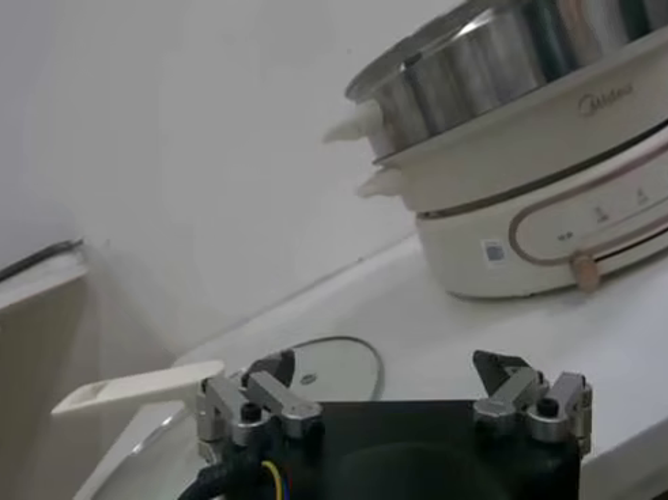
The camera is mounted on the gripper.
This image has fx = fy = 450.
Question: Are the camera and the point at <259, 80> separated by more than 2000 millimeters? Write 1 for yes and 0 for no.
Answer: 0

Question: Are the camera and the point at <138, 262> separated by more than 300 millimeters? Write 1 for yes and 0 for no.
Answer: 1

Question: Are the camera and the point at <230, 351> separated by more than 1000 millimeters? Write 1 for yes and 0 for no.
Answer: 0

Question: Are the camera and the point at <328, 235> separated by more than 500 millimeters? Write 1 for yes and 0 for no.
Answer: 1

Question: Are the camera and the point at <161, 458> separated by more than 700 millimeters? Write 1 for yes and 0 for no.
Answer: 0

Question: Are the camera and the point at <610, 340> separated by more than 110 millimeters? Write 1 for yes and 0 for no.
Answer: 1

